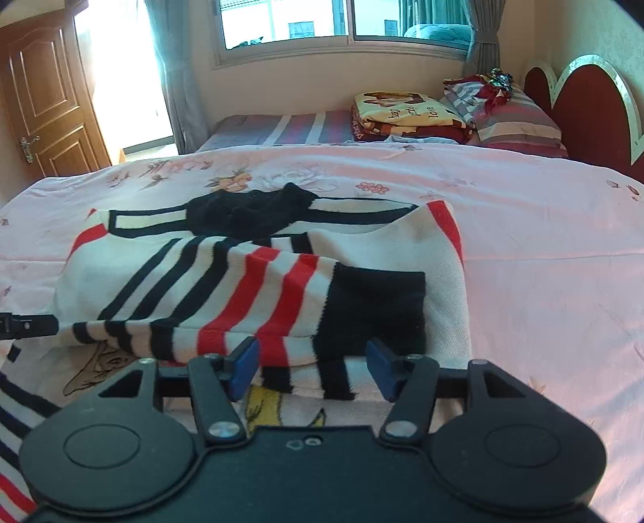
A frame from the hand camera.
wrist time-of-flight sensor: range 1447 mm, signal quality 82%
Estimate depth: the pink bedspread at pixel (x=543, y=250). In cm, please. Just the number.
24.9

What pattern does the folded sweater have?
It has black and red stripes on a white background.

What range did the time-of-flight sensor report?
1447 mm

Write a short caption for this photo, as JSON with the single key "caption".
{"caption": "A gripper facing a folded sweater on a bed"}

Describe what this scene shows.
A folded sweater lies on a bed in a bright bedroom, with a black gripper in the foreground. Behind it are folded bedding, a window with curtains and an open wooden door. A dark red headboard with a pale rim stands on the right.

